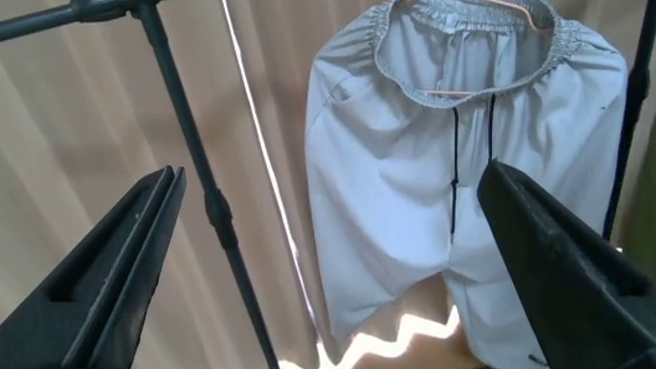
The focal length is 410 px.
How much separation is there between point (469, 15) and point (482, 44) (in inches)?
1.31

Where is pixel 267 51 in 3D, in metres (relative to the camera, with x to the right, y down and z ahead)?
(-0.102, -0.223, 0.672)

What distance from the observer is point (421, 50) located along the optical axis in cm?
47.7

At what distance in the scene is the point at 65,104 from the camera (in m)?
0.614

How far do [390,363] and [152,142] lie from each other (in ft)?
2.706

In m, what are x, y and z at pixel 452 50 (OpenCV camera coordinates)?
(0.136, -0.148, 0.455)

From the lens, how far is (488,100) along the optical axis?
1.394 feet

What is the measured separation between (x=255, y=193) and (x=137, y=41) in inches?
13.21

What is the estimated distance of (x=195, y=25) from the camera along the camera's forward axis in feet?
2.041

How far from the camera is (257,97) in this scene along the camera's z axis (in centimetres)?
70.2

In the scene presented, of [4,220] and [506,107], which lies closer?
[506,107]

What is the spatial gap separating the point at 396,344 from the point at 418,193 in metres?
0.697

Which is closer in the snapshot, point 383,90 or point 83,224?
point 383,90

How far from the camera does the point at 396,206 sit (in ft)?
1.822

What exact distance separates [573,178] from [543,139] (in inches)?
1.87

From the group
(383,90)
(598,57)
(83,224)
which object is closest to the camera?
(598,57)

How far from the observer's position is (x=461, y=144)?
18.43 inches

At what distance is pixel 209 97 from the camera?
67.9cm

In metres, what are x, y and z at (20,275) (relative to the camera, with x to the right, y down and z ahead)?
(-0.590, 0.174, 0.721)

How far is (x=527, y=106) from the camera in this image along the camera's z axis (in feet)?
1.320

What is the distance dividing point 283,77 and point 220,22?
0.446ft

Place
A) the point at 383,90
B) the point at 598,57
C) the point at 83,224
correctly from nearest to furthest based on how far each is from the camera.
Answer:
1. the point at 598,57
2. the point at 383,90
3. the point at 83,224
